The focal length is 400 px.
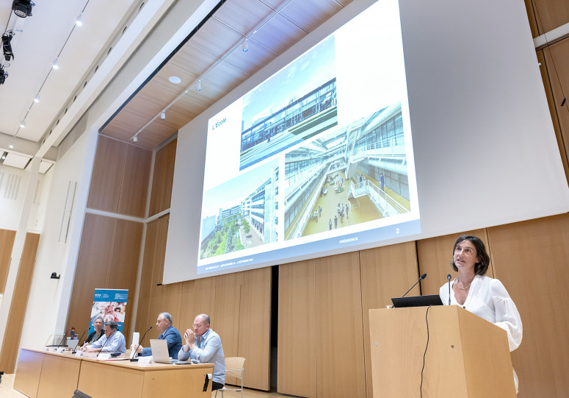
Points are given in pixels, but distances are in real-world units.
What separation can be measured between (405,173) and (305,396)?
305cm

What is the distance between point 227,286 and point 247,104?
313 centimetres

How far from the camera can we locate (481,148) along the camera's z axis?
384 centimetres

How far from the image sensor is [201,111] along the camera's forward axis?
27.8ft

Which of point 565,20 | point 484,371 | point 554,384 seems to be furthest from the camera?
point 565,20

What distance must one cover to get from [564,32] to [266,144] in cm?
388

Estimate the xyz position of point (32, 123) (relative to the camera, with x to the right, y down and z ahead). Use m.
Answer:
(-6.68, -2.00, 10.62)

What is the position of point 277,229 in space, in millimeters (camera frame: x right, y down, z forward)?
(-102, 430, 5590)

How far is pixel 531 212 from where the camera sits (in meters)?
3.42

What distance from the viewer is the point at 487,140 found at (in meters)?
3.81

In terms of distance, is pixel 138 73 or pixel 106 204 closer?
pixel 138 73

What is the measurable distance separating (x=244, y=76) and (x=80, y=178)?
4658 millimetres

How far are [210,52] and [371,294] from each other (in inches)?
190

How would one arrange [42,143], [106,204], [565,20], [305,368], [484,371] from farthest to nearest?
1. [42,143]
2. [106,204]
3. [305,368]
4. [565,20]
5. [484,371]

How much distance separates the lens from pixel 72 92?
9539 mm

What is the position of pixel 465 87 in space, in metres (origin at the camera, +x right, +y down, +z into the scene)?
(1.83, -1.12, 4.06)

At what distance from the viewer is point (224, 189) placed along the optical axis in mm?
6875

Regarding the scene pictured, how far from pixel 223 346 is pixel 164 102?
504cm

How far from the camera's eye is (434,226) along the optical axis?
3998 mm

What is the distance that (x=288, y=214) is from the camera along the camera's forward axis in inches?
215

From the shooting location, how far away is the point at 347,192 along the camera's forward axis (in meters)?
4.83

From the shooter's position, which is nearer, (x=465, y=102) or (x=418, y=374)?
(x=418, y=374)
